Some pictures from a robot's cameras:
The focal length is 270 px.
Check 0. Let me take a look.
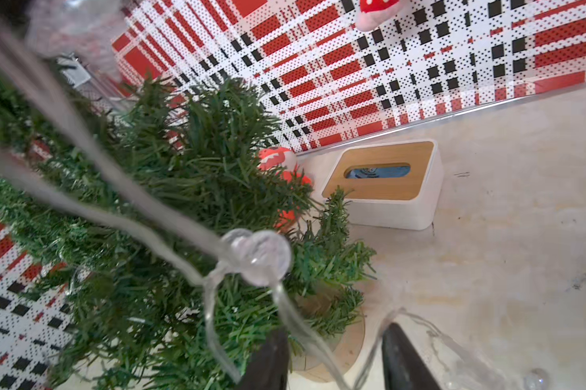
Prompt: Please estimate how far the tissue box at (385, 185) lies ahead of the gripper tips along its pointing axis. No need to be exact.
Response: The approach-axis offset between the TCP and the tissue box at (385, 185) is 304mm.

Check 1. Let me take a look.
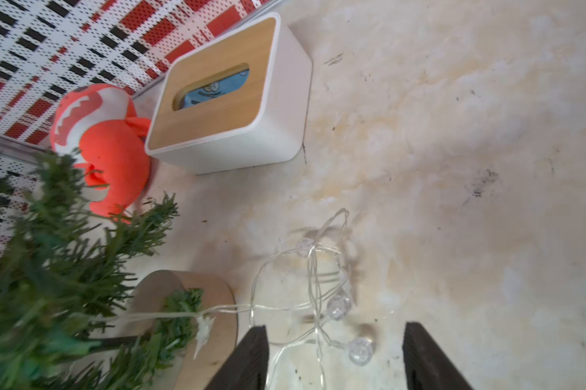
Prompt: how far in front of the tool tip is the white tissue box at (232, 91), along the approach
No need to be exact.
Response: The approach depth from the fingertips to the white tissue box at (232, 91) is about 222mm.

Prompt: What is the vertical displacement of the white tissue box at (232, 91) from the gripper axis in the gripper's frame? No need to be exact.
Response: In the end effector frame, the vertical misalignment between the approach axis and the white tissue box at (232, 91) is 57mm up.

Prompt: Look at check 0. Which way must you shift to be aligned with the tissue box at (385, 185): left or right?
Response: With respect to the fingers, the tissue box at (385, 185) is located on the right.

